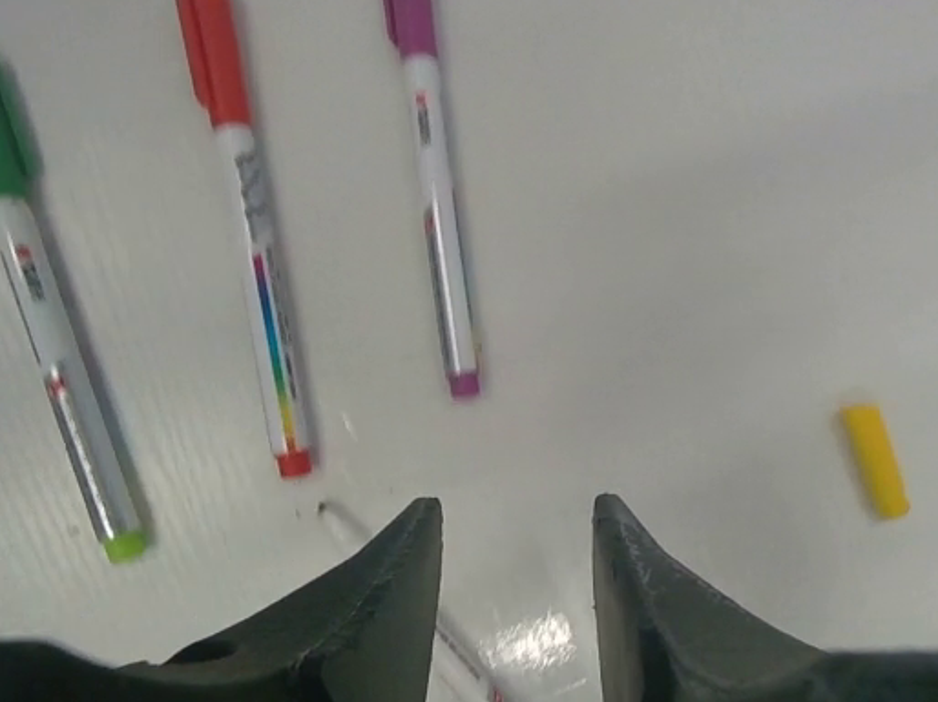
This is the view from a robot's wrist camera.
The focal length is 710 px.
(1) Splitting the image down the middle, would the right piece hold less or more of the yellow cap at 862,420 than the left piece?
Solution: more
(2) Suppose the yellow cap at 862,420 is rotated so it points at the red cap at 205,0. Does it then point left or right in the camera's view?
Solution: left
